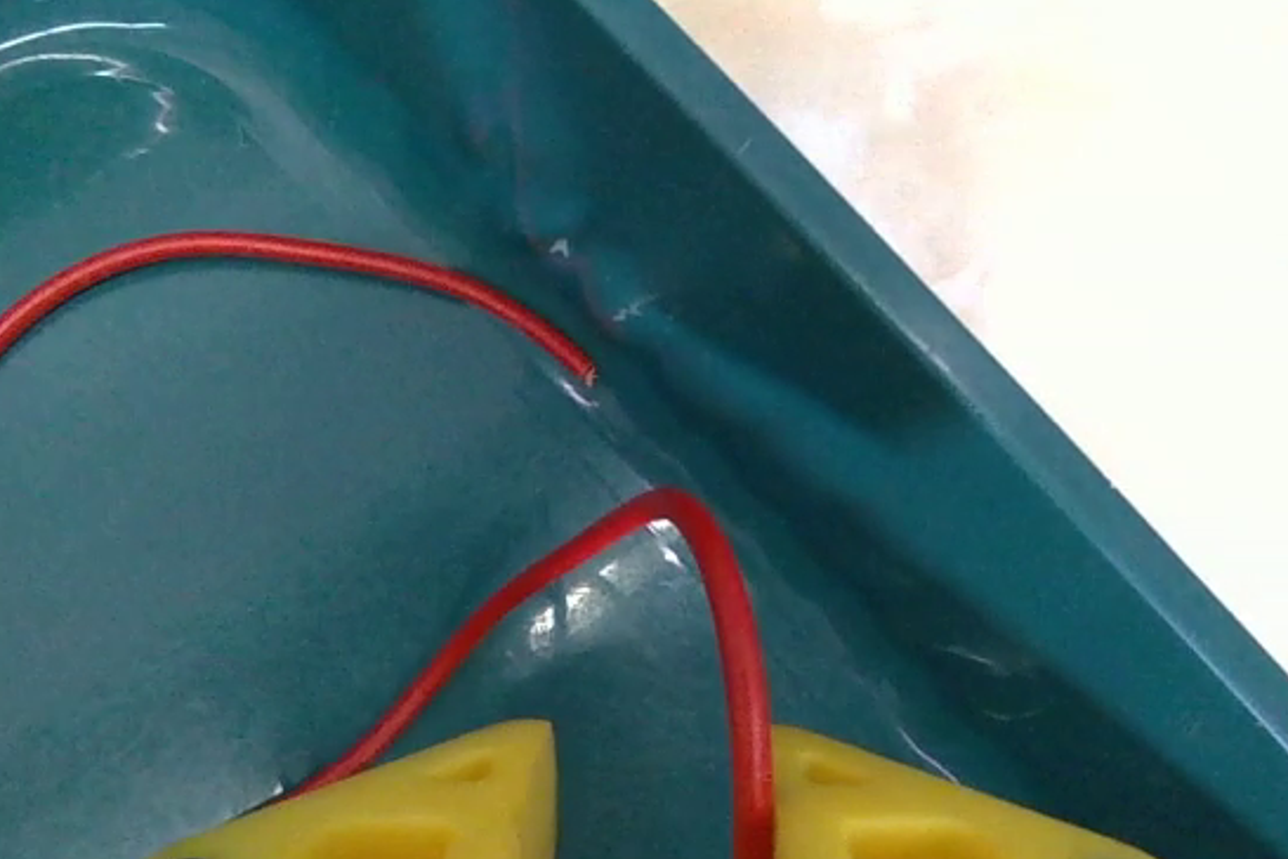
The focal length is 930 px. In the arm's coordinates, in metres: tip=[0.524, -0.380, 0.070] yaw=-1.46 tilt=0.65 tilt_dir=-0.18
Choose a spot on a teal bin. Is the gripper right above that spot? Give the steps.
Teal bin: at (215, 510)
Going straight down, the gripper lands at: (589, 716)
Gap right in the picture ~ -0.052 m
Gap up in the picture ~ 0.028 m
Picture right, in the arm's axes = (cos(yaw), sin(yaw)) = (cos(-1.46), sin(-1.46)) = (0.111, -0.994)
Picture up, in the arm's axes = (-sin(yaw), cos(yaw)) = (0.994, 0.111)
Move = gap right * picture right + gap up * picture up = -0.052 * (0.111, -0.994) + 0.028 * (0.994, 0.111) = (0.022, 0.055) m
Goal = tip + move = (0.524, -0.380) + (0.022, 0.055) = (0.546, -0.325) m
Distance to move = sqrt(0.022**2 + 0.055**2) = 0.059 m
Lined up (within 0.02 m)? 0.059 >= 0.02, so no
